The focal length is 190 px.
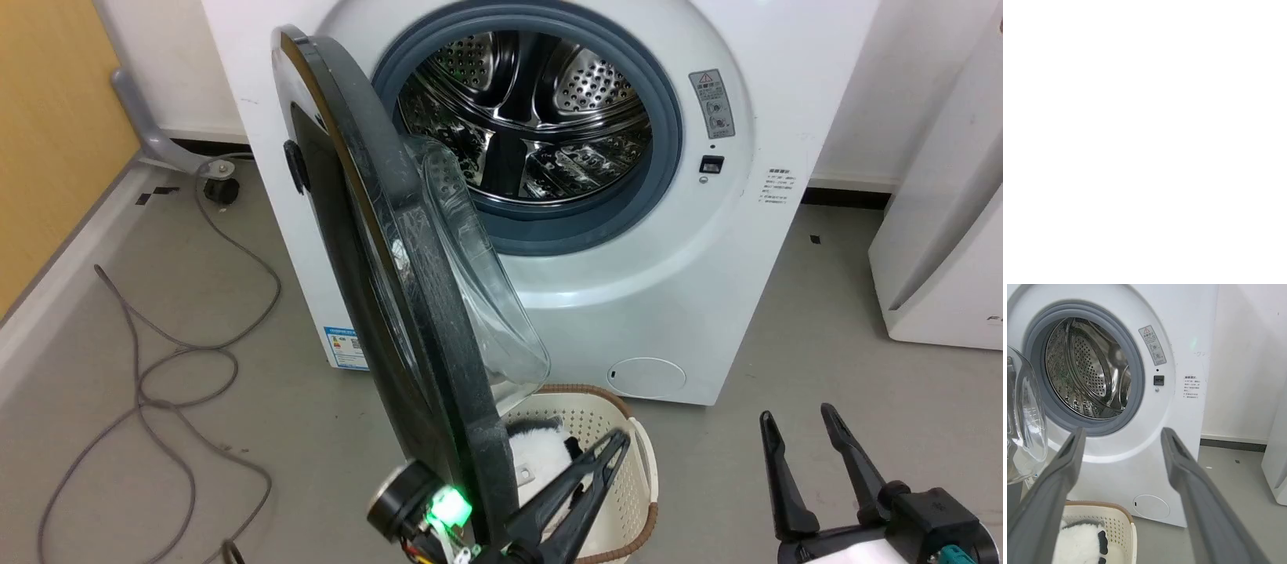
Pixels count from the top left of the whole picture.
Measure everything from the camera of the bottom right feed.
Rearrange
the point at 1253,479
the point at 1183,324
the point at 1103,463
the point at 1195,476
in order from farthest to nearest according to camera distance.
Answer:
1. the point at 1253,479
2. the point at 1103,463
3. the point at 1183,324
4. the point at 1195,476

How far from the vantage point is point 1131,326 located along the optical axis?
1.265ft

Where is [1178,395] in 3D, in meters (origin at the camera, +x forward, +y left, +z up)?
(0.413, -0.066, 0.060)

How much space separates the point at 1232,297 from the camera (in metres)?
0.74

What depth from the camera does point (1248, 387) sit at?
2.847ft

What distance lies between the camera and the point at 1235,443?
996mm

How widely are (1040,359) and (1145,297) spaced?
0.34 metres

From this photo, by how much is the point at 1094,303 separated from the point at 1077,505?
0.51 metres

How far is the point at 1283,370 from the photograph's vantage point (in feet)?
2.67

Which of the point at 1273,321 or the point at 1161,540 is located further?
the point at 1273,321

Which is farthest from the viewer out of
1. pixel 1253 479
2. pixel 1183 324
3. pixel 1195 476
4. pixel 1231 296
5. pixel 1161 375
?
pixel 1253 479

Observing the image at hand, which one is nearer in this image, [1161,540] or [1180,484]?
[1180,484]

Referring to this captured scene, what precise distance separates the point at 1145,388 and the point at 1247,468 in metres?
0.69

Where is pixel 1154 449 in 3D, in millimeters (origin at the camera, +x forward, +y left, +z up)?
(490, -17, -65)

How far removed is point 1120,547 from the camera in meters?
0.54

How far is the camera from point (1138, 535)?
60.2 cm

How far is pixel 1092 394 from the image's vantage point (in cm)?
89.2

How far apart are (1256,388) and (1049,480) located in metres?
0.95

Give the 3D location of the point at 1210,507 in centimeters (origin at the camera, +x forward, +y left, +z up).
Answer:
(7.1, -2.2, -2.9)

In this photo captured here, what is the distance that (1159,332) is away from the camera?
38.0 centimetres

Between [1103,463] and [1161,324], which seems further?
[1103,463]

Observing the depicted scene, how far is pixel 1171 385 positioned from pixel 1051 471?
1.219ft

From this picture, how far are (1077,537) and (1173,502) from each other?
27.5cm
